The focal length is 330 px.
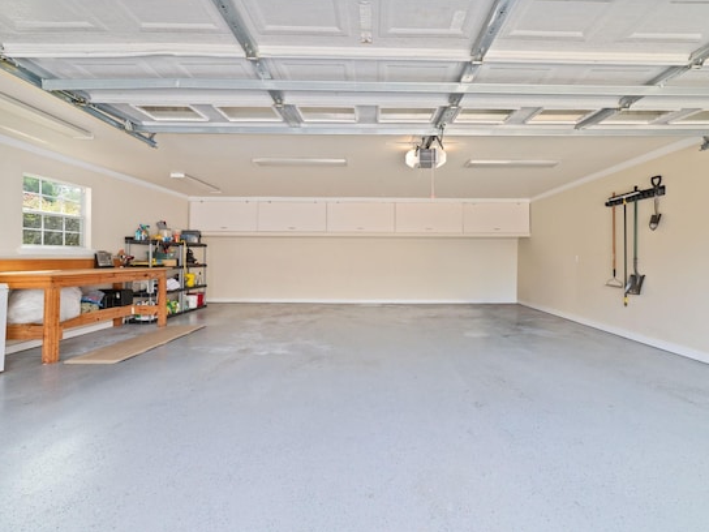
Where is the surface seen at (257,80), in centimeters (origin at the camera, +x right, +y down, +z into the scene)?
(-68, -132, 239)

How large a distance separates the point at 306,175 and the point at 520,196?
467cm

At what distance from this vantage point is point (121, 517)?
1.43 meters

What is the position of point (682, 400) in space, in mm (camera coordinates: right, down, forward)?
(2530, 1039, 2405)

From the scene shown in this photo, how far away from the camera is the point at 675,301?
144 inches

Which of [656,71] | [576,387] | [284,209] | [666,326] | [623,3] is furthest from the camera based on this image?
[284,209]

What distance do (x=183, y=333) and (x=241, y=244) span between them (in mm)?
3830

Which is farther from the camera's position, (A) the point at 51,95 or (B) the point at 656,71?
(A) the point at 51,95

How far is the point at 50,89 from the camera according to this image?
2.54 meters

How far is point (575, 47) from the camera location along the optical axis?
1935mm

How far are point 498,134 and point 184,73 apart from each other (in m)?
2.73

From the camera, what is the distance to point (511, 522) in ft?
4.30

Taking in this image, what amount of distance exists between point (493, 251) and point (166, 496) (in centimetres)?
795

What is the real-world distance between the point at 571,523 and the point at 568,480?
0.30 metres

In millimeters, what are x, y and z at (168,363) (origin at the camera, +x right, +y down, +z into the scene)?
(-1867, 983, 3509)

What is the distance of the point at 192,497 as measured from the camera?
1524 millimetres

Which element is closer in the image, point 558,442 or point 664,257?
point 558,442

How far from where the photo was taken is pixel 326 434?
2038mm

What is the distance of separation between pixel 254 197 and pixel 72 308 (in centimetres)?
414

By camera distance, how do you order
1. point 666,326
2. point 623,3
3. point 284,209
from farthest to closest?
point 284,209 → point 666,326 → point 623,3

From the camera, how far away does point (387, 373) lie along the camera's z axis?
3.13m

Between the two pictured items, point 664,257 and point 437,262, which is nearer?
point 664,257

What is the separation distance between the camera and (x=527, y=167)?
4.73 metres
